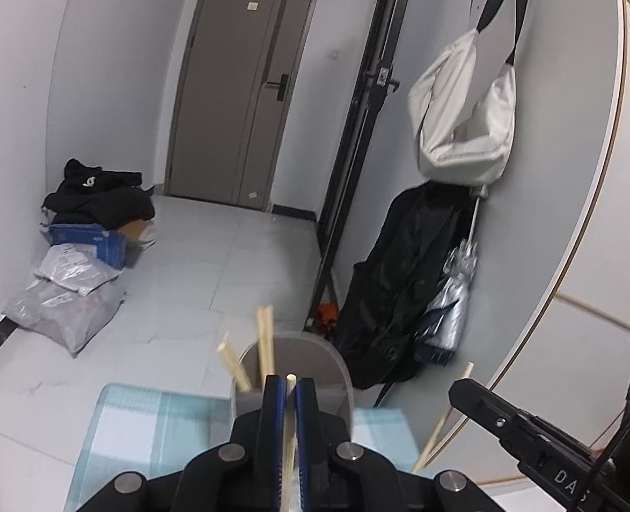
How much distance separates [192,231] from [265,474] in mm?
2028

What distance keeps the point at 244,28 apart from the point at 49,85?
1647 mm

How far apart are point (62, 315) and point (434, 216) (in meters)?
1.075

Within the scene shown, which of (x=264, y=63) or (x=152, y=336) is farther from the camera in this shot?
(x=264, y=63)

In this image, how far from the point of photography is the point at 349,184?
1041 mm

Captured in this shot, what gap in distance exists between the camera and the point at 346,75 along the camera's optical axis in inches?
86.68

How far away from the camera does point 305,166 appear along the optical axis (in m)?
2.490

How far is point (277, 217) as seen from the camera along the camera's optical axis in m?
2.557

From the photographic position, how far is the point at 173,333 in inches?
42.77

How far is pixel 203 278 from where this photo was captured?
1.476 m

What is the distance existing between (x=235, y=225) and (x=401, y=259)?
177.6 centimetres

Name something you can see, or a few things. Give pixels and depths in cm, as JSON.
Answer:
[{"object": "grey holder", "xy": [319, 365], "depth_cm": 30.0}, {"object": "cloth", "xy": [135, 440], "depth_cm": 30.2}, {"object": "white bag", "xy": [443, 109], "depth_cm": 49.4}, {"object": "brown door", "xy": [243, 86], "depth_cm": 219.1}]

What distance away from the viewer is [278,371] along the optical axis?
294mm

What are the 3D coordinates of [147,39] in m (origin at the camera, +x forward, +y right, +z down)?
(1.507, -0.948, -1.370)

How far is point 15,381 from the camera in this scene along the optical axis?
2.092 ft

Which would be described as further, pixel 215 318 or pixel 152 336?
pixel 215 318

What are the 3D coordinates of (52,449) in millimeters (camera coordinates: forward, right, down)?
(525, -662, 463)

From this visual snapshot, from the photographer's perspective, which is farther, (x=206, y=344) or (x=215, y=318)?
(x=215, y=318)
